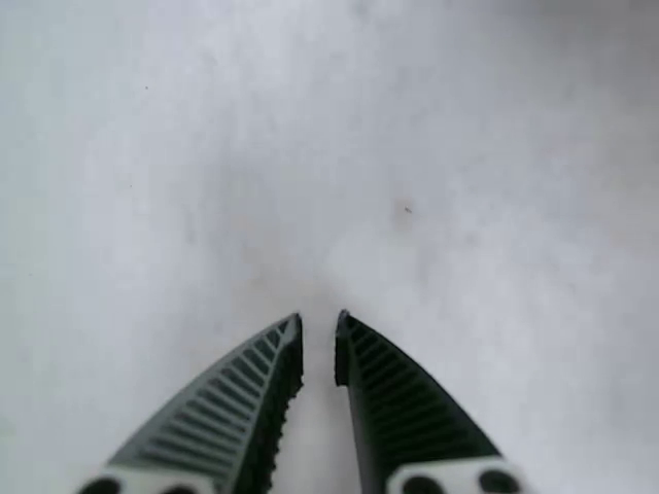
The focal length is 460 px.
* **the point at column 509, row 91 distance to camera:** 12.4cm
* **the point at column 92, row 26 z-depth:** 20.3cm
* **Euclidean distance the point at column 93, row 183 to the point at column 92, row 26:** 7.0cm
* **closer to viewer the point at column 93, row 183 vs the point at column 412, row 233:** the point at column 412, row 233
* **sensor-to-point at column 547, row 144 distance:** 11.9cm
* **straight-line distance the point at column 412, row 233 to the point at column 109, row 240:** 12.6cm
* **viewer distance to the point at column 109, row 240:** 18.9cm
